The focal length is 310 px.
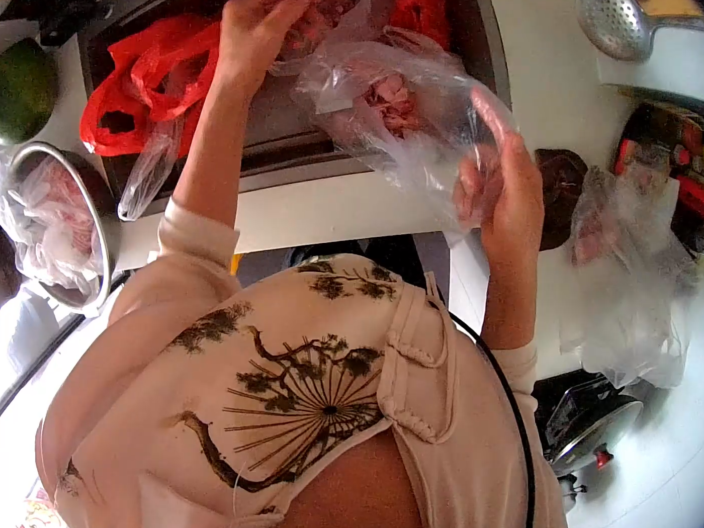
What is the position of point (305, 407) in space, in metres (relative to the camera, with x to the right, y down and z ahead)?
(-0.026, 0.086, 0.169)

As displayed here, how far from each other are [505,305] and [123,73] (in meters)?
0.559

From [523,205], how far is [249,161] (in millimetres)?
522

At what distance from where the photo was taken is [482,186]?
9.46 inches

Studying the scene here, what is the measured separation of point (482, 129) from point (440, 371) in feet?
0.671

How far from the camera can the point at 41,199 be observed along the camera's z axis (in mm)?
331

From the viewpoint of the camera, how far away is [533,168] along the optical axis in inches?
8.40

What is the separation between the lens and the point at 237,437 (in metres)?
0.138

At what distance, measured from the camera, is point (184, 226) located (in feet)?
0.888

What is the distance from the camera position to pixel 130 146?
32.0 cm

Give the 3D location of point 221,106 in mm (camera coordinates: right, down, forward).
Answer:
(-111, -142, 230)

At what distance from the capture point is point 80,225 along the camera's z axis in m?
0.383

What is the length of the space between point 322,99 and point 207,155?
0.484ft

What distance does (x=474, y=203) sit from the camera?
0.247 m

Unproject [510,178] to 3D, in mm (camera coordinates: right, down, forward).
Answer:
(126, -66, 211)

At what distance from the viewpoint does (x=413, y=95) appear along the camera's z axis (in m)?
0.427
